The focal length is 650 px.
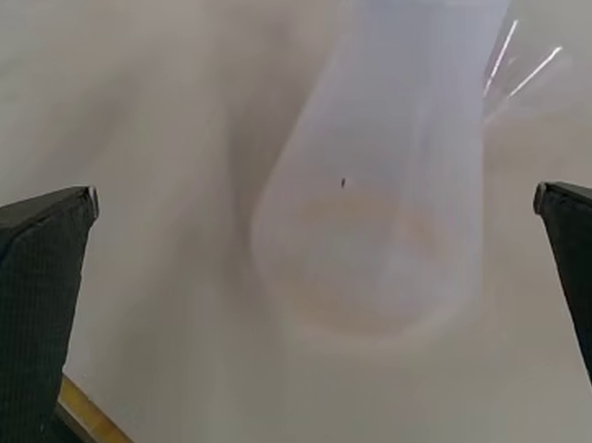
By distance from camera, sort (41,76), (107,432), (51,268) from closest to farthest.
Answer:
(51,268) < (107,432) < (41,76)

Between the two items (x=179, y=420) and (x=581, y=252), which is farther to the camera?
(x=179, y=420)

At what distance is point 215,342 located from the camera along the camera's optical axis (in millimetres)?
216

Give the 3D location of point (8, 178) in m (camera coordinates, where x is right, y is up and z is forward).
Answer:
(-0.119, 0.018, 0.264)

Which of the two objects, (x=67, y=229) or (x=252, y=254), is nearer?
(x=67, y=229)

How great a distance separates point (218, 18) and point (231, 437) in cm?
23.7

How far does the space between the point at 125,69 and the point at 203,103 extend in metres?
0.05

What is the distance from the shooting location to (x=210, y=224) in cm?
24.9

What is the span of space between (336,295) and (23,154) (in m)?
0.15

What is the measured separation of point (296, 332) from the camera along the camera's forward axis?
0.720ft

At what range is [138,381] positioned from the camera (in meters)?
0.21

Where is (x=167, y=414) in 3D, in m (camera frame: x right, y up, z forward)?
(-0.039, -0.058, 0.199)

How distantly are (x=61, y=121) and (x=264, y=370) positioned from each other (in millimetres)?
155

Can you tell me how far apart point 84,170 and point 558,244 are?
0.703 ft

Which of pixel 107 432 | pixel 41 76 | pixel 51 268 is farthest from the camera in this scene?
pixel 41 76

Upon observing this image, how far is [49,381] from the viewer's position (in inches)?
3.23

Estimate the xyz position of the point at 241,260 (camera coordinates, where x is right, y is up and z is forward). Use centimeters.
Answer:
(-2.0, -1.4, 23.9)

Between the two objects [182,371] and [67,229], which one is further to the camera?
[182,371]

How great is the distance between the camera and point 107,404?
0.20 meters

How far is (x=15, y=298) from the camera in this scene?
71 millimetres

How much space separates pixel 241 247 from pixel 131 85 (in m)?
0.12

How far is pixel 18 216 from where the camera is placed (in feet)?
0.26

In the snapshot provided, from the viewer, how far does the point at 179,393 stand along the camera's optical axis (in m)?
0.20
